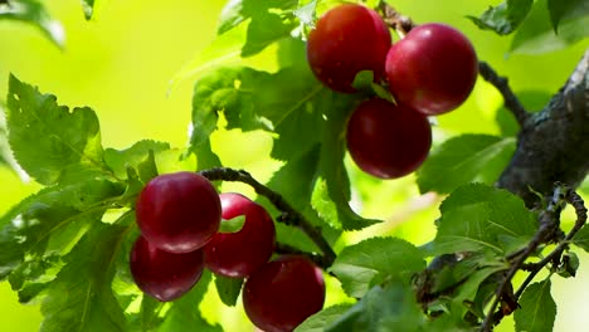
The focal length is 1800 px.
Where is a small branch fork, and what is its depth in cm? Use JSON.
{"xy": [283, 218], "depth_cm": 61.7}
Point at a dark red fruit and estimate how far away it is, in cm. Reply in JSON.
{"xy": [432, 68], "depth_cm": 60.9}
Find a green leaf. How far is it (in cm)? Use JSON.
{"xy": [53, 132], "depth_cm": 57.7}
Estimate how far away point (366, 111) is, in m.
0.616
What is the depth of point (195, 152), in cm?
62.2
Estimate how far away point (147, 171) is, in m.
0.573
